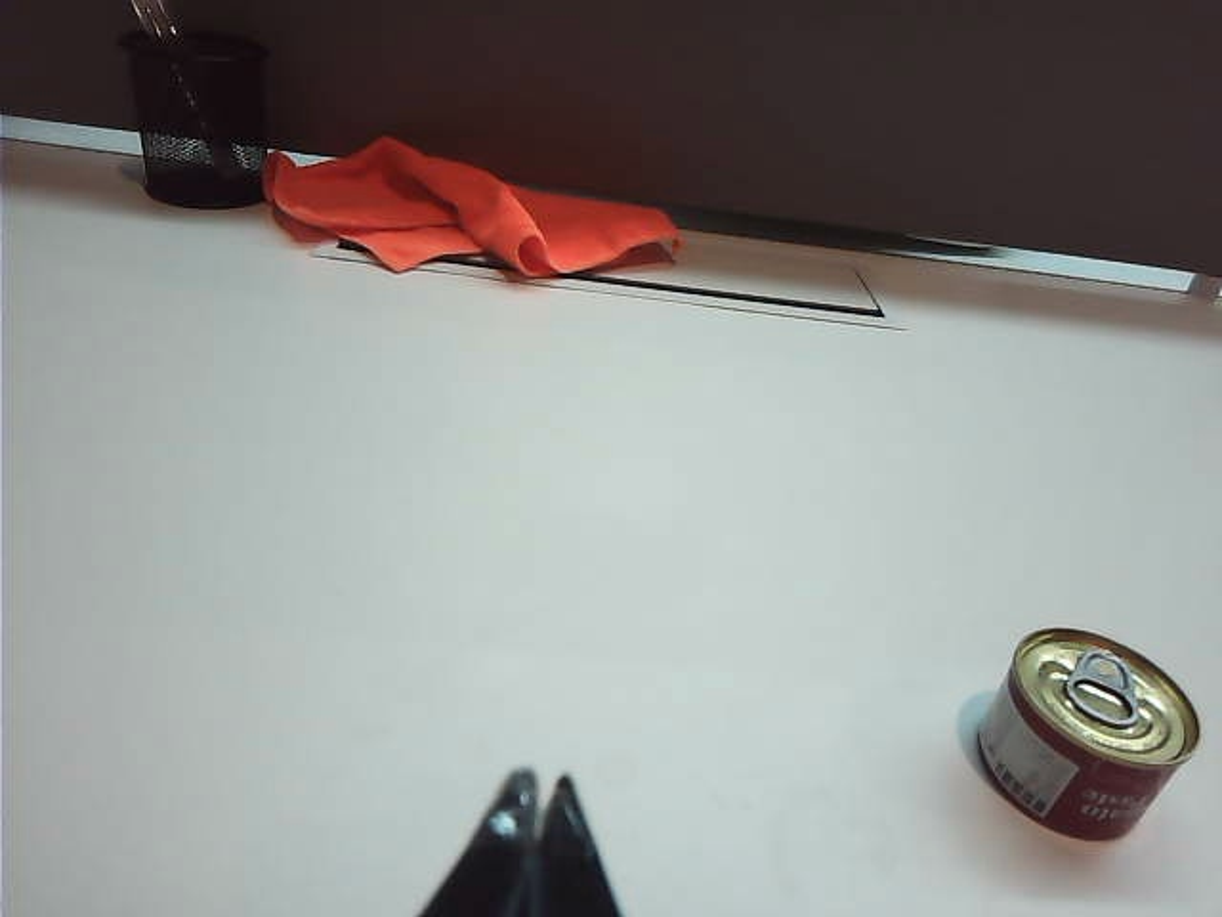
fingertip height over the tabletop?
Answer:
Roughly 137 millimeters.
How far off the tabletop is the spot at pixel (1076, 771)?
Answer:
Roughly 28 millimeters.
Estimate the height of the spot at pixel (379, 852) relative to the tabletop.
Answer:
Roughly 0 millimeters.
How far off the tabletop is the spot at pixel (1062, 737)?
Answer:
Roughly 36 millimeters.
